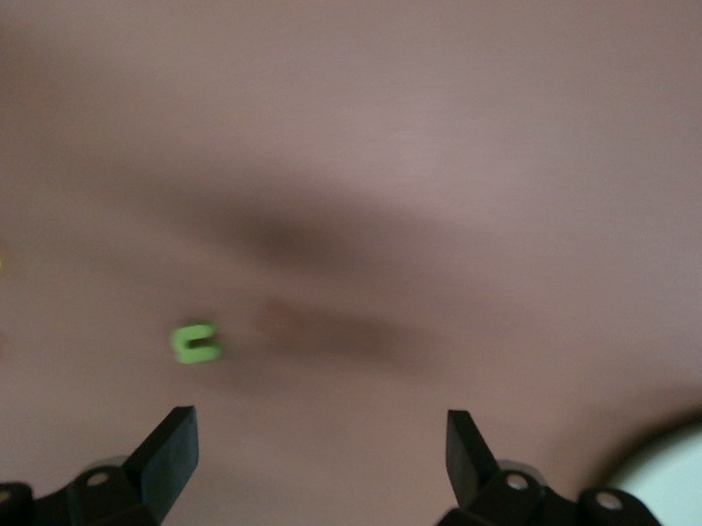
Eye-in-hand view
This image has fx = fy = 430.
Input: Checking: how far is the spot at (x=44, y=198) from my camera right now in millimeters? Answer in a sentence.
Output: By my estimate, the spot at (x=44, y=198) is 248 millimeters from the camera.
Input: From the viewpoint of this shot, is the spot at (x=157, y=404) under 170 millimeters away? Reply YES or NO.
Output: NO.
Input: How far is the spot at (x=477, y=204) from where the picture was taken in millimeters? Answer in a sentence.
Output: The spot at (x=477, y=204) appears at a camera distance of 242 millimeters.
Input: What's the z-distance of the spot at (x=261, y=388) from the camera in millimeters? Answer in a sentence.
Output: The camera's distance to the spot at (x=261, y=388) comes out to 268 millimeters.
